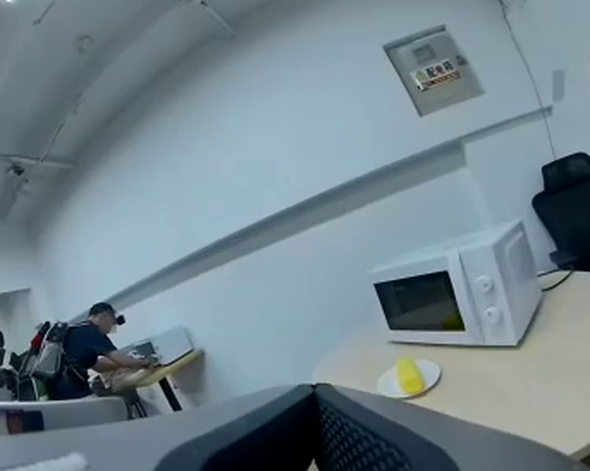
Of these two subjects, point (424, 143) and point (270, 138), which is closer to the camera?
point (424, 143)

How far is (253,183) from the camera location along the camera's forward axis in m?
1.749

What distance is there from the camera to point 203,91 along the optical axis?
6.273 ft

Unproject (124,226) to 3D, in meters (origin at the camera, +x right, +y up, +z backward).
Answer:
(-1.619, 0.115, -2.261)

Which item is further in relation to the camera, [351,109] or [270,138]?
[270,138]

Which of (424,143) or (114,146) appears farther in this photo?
(114,146)

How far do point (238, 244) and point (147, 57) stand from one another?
5.925 ft

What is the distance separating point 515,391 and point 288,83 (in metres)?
1.927

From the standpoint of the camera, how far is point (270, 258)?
74.25 inches

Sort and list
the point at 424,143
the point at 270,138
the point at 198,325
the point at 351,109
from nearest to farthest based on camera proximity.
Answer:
the point at 424,143, the point at 351,109, the point at 270,138, the point at 198,325

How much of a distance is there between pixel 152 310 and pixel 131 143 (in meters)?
1.623

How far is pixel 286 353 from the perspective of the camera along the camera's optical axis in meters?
1.846

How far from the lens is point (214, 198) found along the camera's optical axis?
73.54 inches

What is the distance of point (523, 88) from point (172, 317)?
127.04 inches

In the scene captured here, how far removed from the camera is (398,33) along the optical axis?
1.391m

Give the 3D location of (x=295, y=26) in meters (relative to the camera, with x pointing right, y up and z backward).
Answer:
(-0.025, 1.526, -1.640)

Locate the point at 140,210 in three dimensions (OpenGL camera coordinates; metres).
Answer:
(-1.386, 0.241, -2.171)

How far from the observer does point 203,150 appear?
1.904m

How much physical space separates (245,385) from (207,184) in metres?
1.677

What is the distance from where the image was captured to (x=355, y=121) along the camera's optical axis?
1.502 meters

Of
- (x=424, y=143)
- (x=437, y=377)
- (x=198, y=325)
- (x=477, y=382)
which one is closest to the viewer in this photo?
(x=477, y=382)

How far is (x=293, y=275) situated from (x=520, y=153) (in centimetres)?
167.1

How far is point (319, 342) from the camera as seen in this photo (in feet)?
5.747
